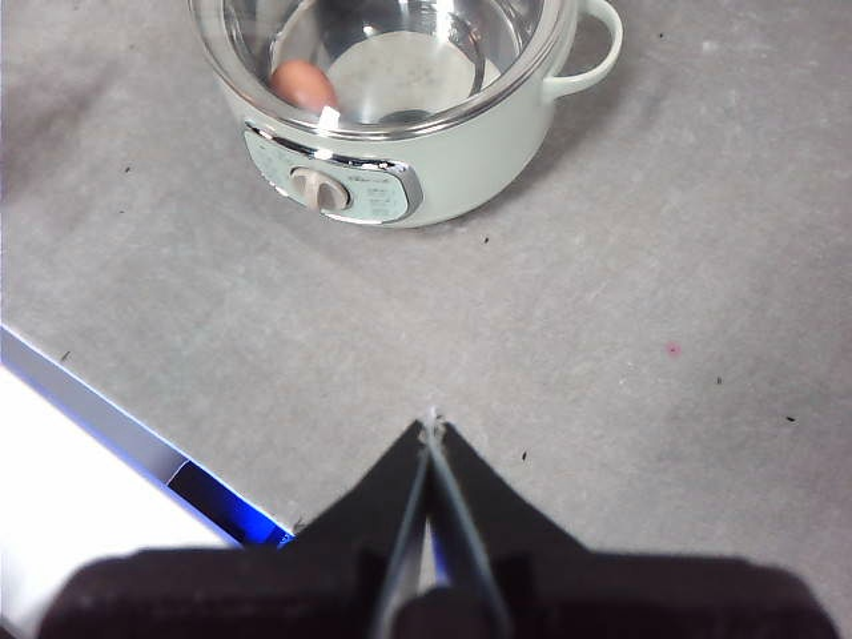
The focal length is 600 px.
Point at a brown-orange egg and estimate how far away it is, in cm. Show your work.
Location: (300, 83)
Opposite edges: (274, 70), (336, 101)
Apparent size = √((336 - 274)² + (101 - 70)²) = 69 px
Real size ≈ 4.9 cm
Depth = focal length · real size / apparent size = 600 · 4.9 / 69 = 42.6 cm
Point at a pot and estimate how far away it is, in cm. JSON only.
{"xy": [447, 85], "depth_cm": 47.2}
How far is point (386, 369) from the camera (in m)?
0.438
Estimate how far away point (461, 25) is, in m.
0.469
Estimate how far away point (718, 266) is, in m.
0.451
